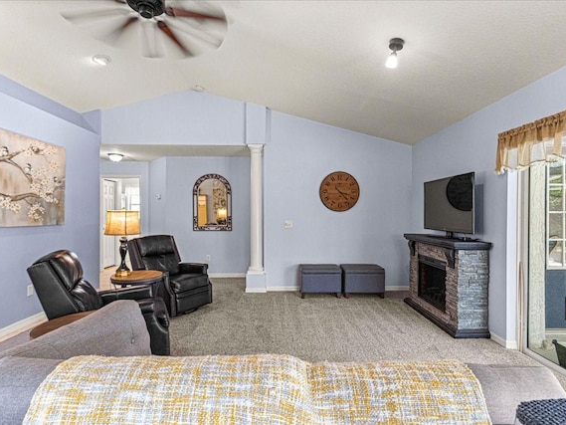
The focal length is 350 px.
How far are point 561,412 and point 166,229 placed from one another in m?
6.67

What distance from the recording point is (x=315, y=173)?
18.0 feet

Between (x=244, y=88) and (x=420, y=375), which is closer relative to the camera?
(x=420, y=375)

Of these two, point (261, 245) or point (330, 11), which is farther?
point (261, 245)

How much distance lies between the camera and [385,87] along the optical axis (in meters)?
3.59

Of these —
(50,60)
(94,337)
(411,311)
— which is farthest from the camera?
(411,311)

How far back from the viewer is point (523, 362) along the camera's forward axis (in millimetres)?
2826

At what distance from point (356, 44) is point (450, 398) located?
275cm

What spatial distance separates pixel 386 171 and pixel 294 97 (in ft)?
6.54

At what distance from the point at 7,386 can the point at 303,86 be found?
390 cm

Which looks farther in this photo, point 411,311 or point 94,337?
point 411,311

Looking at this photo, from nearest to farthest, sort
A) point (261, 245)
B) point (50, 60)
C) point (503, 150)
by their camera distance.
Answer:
point (503, 150) < point (50, 60) < point (261, 245)

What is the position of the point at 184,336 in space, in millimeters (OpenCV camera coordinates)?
(-963, 1218, 3436)

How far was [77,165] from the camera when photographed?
4776 millimetres

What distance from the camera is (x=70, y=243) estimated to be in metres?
4.64

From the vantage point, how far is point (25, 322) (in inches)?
153

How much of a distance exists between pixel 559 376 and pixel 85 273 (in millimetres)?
5356

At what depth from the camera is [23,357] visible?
95cm

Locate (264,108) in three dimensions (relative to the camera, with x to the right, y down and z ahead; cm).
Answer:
(-29, -158, 533)

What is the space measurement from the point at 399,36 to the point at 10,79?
13.0 ft

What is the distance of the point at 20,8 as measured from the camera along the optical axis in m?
2.84

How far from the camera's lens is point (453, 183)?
12.6 ft

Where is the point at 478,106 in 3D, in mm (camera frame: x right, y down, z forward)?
(1973, -1071, 3480)
